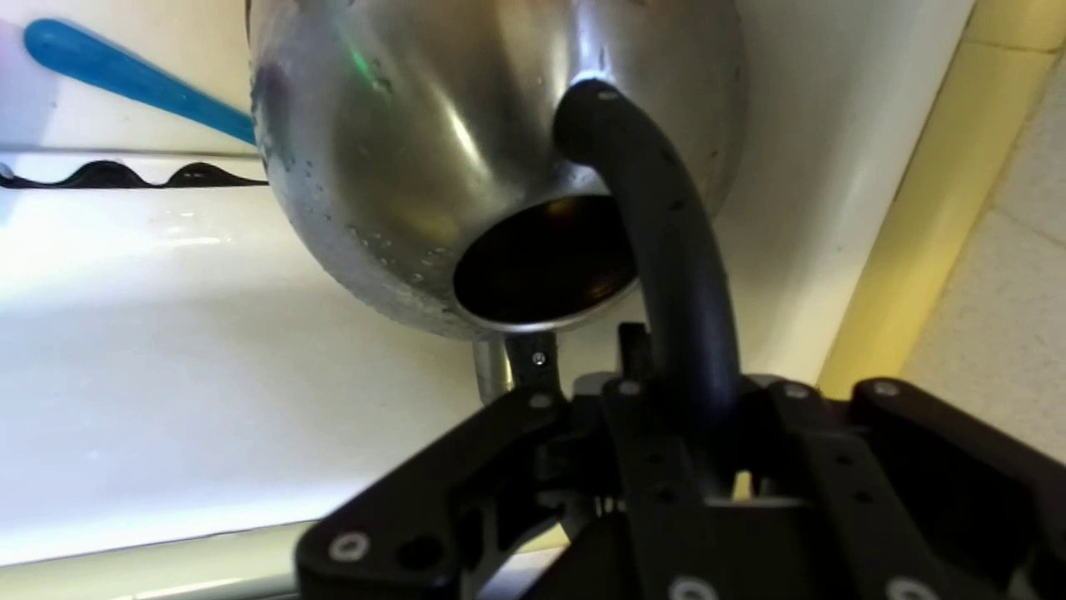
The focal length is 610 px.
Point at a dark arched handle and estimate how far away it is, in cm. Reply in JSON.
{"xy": [612, 140], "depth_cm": 13.1}
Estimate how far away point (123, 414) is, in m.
0.275
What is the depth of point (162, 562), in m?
0.243
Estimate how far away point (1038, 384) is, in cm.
19.6
